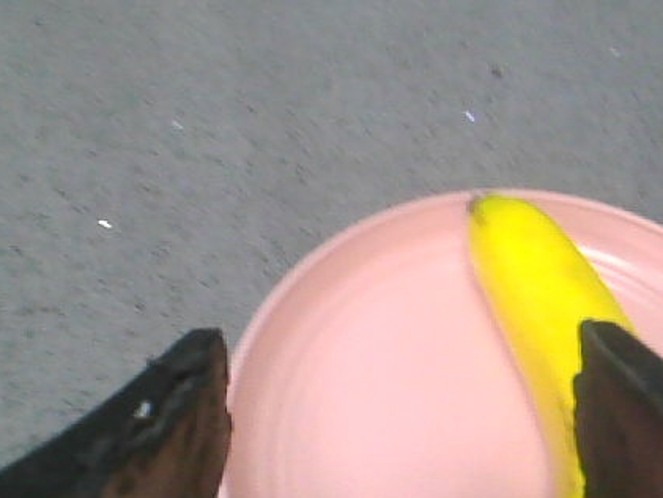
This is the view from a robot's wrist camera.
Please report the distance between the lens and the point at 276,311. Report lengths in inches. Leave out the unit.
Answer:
11.5
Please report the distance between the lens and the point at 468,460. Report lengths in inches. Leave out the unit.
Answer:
10.7
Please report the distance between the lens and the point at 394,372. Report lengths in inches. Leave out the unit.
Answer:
11.6
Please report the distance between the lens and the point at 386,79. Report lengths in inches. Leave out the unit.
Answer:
16.8
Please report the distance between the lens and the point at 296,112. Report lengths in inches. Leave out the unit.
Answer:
16.2
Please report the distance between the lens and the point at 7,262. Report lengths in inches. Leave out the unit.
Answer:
13.8
